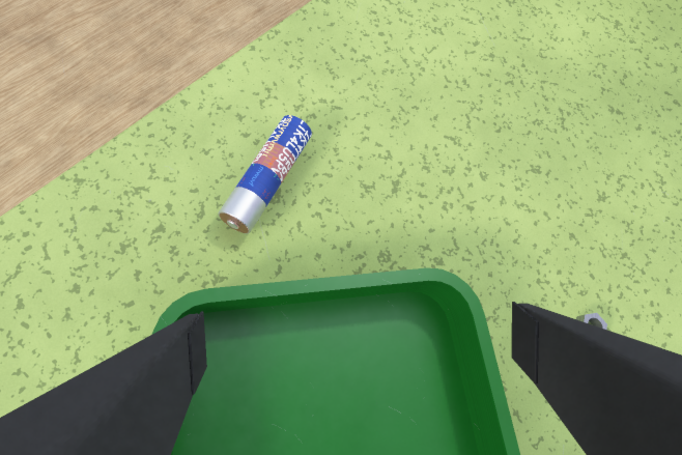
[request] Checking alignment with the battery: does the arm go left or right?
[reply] Left.
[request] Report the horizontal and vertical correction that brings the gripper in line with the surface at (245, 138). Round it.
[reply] Left 2 in, up 2 in.
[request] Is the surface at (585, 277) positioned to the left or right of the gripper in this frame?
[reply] Right.
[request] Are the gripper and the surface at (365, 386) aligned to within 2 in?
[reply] No.
